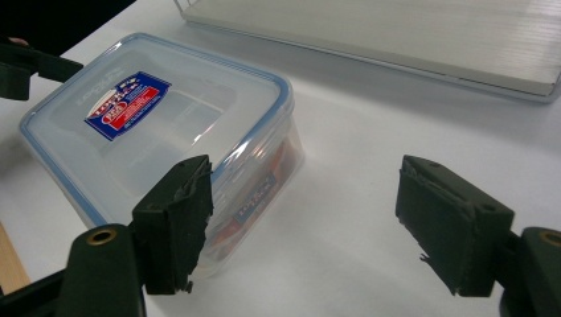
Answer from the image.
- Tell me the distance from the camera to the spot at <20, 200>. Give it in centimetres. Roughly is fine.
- 27 cm.
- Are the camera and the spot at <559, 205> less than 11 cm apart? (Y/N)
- N.
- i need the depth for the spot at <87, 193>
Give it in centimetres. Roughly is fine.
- 16 cm.
